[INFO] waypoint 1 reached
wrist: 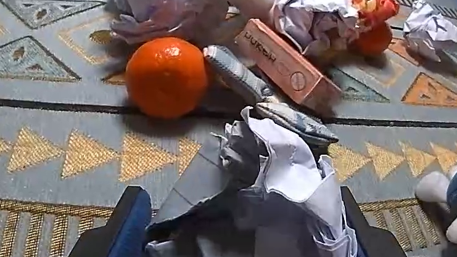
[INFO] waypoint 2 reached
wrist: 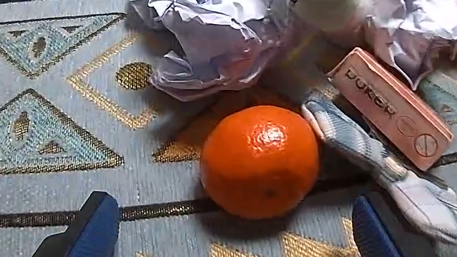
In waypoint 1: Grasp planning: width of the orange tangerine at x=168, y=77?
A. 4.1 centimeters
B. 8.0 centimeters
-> A
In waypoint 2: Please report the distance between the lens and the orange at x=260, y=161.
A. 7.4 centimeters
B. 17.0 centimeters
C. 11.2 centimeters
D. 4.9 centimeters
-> C
